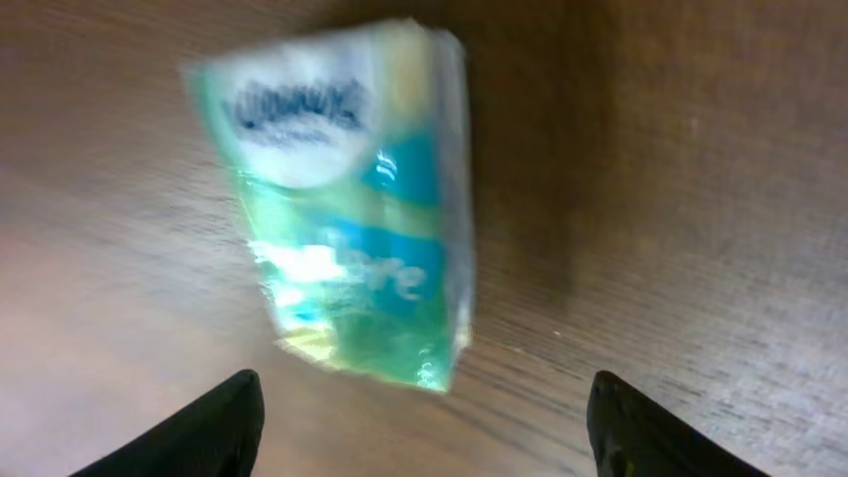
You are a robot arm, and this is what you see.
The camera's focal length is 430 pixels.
With respect to the gripper tips, the lateral displacement of the teal packet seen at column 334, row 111 is 0.6 inches left.
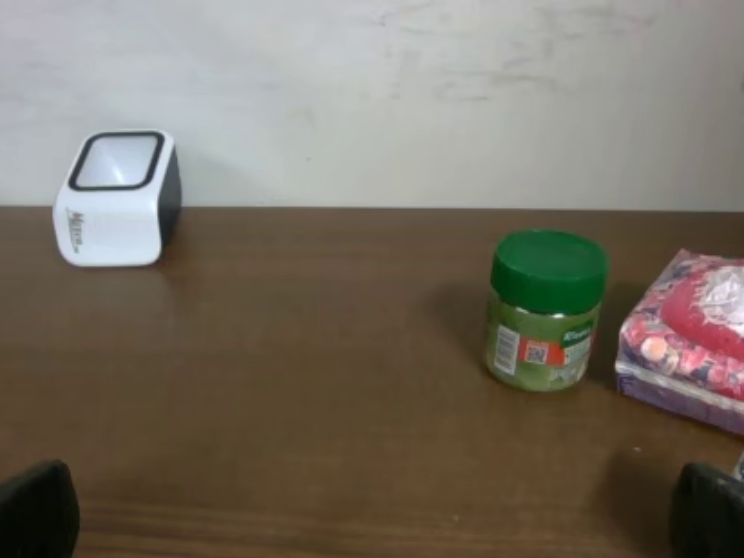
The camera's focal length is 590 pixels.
With respect to the gripper tips, the lateral displacement of the green-lidded jar is 4.1 inches right.
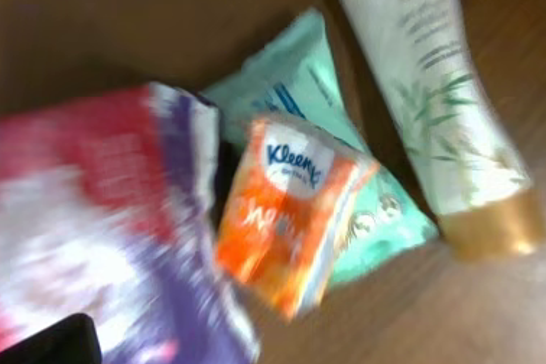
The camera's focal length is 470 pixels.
With respect to the gripper tips, the lateral displacement of the teal packet is 0.9 inches left.
